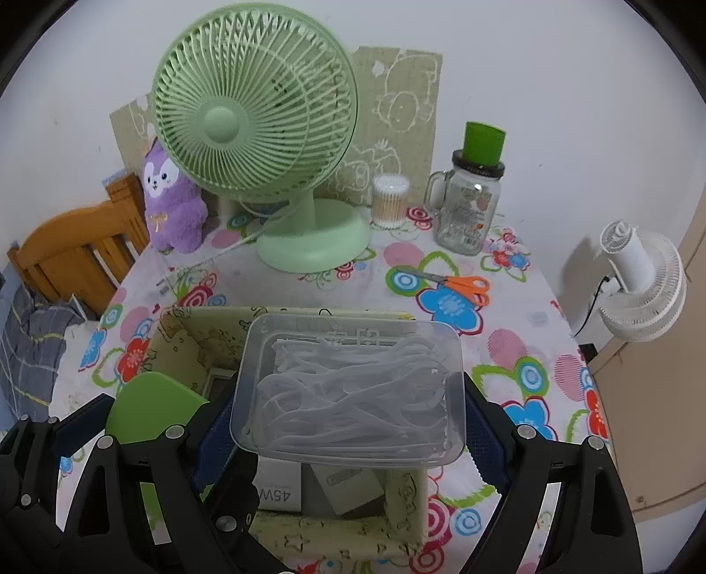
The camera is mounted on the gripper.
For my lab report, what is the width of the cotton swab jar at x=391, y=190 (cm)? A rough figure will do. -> around 5 centimetres
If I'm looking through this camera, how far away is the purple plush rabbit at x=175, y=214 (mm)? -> around 348 millimetres
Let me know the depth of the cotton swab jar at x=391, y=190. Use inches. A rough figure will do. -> around 14 inches
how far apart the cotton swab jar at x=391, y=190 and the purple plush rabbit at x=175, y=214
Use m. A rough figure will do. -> around 0.34 metres
